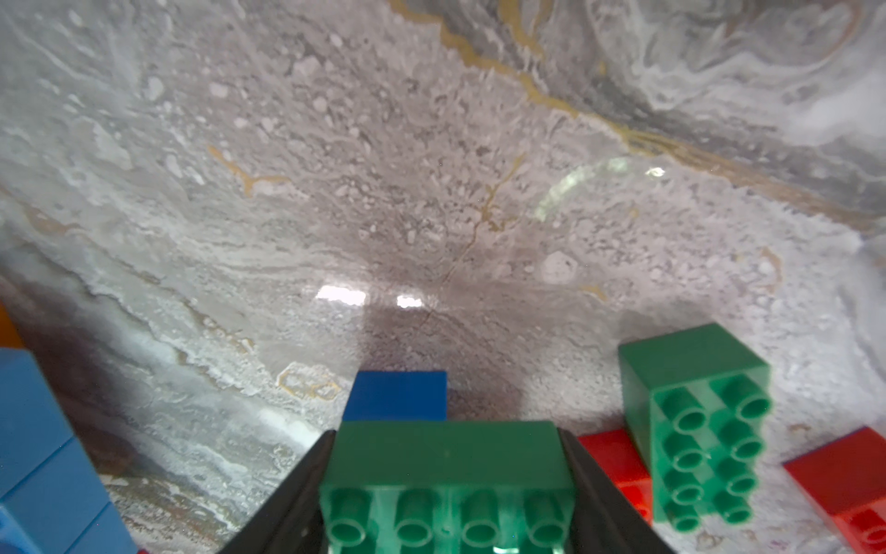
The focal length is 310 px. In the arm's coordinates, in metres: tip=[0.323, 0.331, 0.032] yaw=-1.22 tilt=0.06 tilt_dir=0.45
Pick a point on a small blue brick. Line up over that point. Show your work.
Small blue brick: pixel (396, 395)
Going straight down, the gripper lands at: (445, 448)
Error right in the picture ≈ -0.016 m
Error up in the picture ≈ 0.009 m
Picture right, in the arm's axes = (cos(yaw), sin(yaw)) = (cos(-1.22), sin(-1.22)) = (0.344, -0.939)
Picture up, in the arm's axes = (-sin(yaw), cos(yaw)) = (0.939, 0.344)
Move = error right × picture right + error up × picture up = -0.016 × (0.344, -0.939) + 0.009 × (0.939, 0.344) = (0.003, 0.018) m
Target = tip + move = (0.323, 0.331) + (0.003, 0.018) = (0.326, 0.349) m
Distance to move = √(0.003² + 0.018²) = 0.018 m
Lined up to begin with (within 0.02 m)? 0.018 < 0.02, so yes
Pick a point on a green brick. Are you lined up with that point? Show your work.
Green brick: pixel (445, 460)
Going straight down, the gripper lands at: (445, 448)
Error right in the picture ≈ 0.000 m
Error up in the picture ≈ 0.009 m, after correcting for the viewing angle (in raw pixels, the point is below the landing spot)
Picture right, in the arm's axes = (cos(yaw), sin(yaw)) = (cos(-1.22), sin(-1.22)) = (0.344, -0.939)
Picture up, in the arm's axes = (-sin(yaw), cos(yaw)) = (0.939, 0.344)
Move = error right × picture right + error up × picture up = 0.000 × (0.344, -0.939) + 0.009 × (0.939, 0.344) = (0.008, 0.003) m
Target = tip + move = (0.323, 0.331) + (0.008, 0.003) = (0.331, 0.334) m
Distance to move = √(0.008² + 0.003²) = 0.009 m
Lined up (within 0.02 m)? 0.009 < 0.02, so yes
